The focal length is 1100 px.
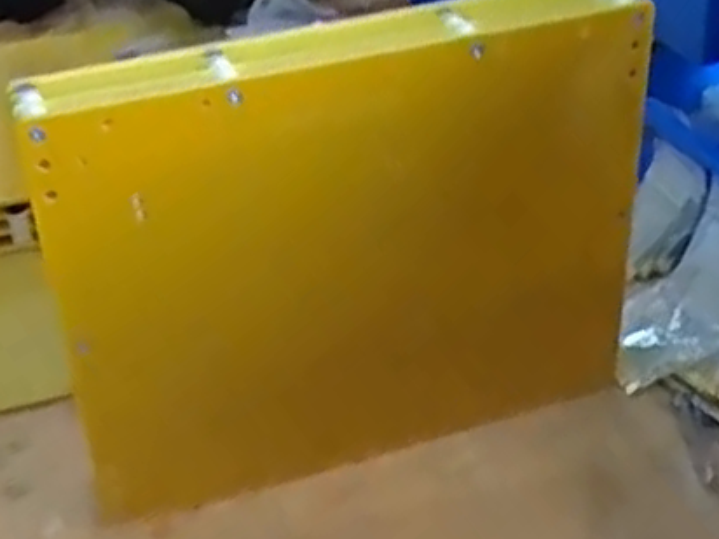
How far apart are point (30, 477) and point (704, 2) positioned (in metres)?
0.399

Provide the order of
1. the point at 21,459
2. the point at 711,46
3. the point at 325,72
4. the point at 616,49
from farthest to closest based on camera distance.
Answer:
the point at 711,46
the point at 21,459
the point at 616,49
the point at 325,72

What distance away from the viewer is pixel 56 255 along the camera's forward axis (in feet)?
1.347

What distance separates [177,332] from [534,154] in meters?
0.161

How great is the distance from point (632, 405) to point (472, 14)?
8.09 inches

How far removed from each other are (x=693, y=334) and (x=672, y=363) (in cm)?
1.8

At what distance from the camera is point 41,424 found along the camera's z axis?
0.528 meters

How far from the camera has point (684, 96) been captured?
69.3 centimetres

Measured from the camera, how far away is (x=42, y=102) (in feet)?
1.272

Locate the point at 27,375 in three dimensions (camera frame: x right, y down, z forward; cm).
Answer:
(-20.4, 6.5, 67.6)

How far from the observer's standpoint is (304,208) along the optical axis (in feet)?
1.402

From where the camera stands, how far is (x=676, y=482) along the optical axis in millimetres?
473

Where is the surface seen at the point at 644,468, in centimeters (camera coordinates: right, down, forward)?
(12.2, 8.5, 48.0)

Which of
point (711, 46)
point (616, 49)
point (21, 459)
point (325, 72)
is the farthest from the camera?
point (711, 46)

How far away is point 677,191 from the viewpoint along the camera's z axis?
59.6 cm

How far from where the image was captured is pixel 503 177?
17.39 inches

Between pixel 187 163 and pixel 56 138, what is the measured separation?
49 mm

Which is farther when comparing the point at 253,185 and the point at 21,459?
the point at 21,459

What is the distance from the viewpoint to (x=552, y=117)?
43.7 cm

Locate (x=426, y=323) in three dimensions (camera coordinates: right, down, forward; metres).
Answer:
(0.028, 0.022, 0.464)

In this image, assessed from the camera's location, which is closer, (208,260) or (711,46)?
(208,260)

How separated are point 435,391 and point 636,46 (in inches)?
6.62
